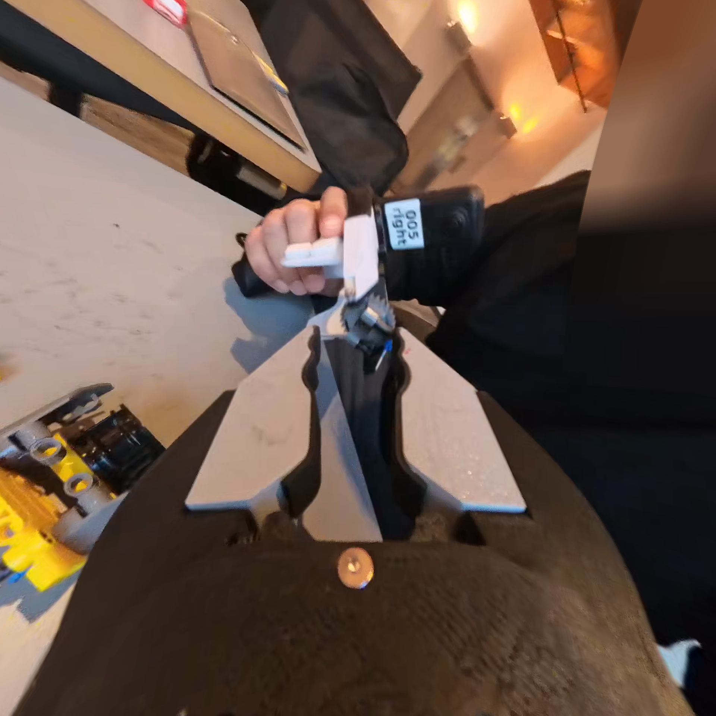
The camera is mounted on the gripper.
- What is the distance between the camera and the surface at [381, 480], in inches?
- Approximately 9.6in.
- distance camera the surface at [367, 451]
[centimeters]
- Approximately 25.4cm.
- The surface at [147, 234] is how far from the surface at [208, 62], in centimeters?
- Approximately 21.4cm.
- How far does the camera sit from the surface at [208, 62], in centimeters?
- Approximately 30.3cm.
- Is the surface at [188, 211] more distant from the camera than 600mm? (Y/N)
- N.
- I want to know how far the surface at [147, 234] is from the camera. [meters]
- Approximately 0.233m.
